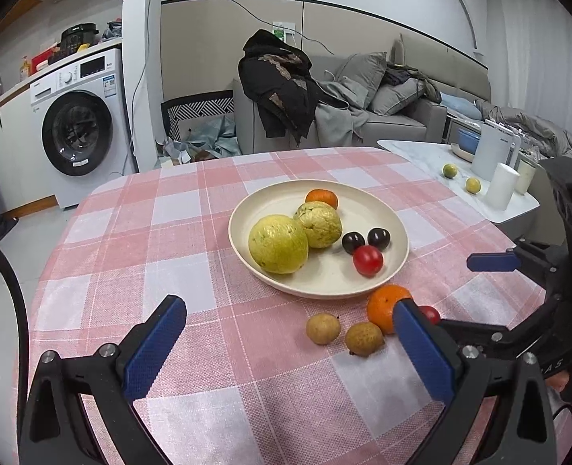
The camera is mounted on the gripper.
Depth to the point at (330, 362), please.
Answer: 0.168 m
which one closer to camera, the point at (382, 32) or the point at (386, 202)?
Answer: The point at (386, 202)
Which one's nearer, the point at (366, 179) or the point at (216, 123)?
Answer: The point at (366, 179)
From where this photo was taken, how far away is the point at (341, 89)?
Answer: 1.182 m
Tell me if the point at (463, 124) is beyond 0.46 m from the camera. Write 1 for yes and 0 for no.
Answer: 1
